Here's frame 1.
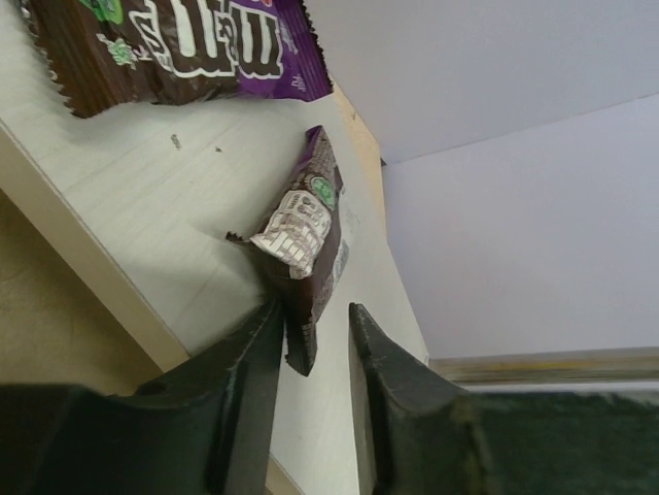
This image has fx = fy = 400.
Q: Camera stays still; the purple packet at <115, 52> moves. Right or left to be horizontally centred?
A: right
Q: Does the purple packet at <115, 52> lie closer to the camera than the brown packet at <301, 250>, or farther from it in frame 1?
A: closer
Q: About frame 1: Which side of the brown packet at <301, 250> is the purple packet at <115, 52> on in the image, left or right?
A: left
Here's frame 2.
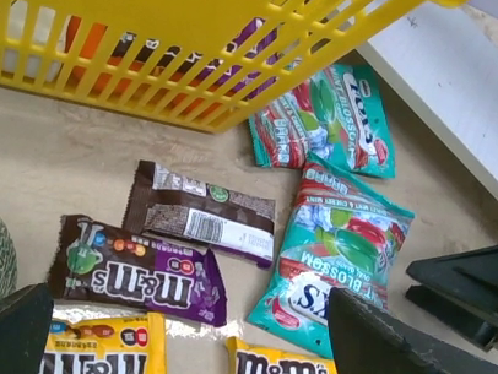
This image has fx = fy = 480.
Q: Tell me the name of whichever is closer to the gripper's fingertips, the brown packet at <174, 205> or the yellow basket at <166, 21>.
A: the yellow basket
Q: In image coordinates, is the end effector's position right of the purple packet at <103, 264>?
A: yep
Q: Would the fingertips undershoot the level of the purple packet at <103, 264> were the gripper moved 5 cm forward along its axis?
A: yep
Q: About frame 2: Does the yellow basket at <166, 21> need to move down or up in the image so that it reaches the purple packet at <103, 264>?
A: down
